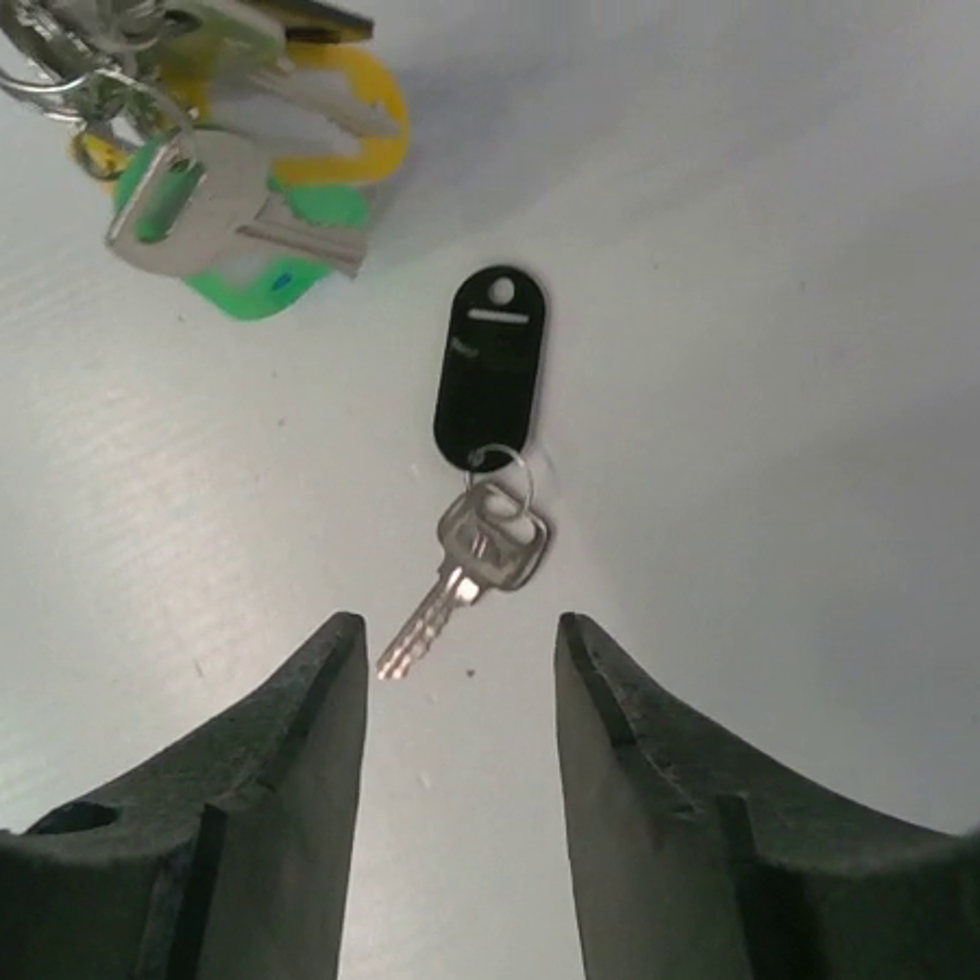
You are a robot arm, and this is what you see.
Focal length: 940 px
[request] Would you say the black tag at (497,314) is narrower than 10 millimeters? Answer yes or no.
[reply] No
[request] Direction in the image for moving the key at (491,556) to the black tag? Answer up or down.
[reply] Up
